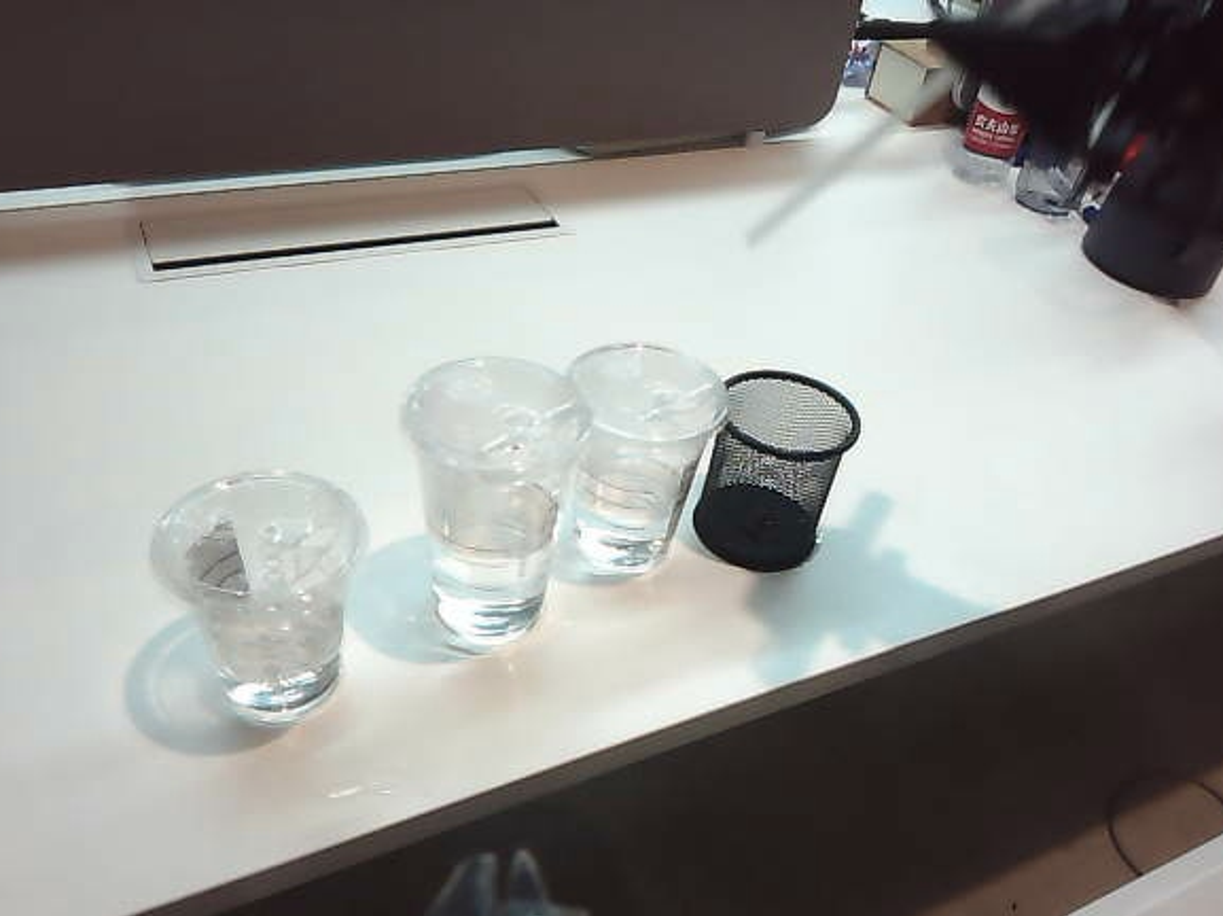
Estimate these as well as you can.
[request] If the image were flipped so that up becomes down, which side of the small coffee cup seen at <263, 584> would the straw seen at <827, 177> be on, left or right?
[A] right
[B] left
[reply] [A] right
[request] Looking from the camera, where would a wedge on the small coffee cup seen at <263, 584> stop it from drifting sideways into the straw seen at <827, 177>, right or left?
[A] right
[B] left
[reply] [A] right
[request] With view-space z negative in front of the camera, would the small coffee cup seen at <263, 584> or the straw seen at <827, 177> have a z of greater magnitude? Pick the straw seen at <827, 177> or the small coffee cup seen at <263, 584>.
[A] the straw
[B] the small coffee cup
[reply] [A] the straw
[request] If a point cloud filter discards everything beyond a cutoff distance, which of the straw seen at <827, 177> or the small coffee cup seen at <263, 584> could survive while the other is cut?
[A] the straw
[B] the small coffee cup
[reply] [B] the small coffee cup
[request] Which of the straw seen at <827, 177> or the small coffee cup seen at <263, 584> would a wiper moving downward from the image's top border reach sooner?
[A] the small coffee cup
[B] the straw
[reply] [B] the straw
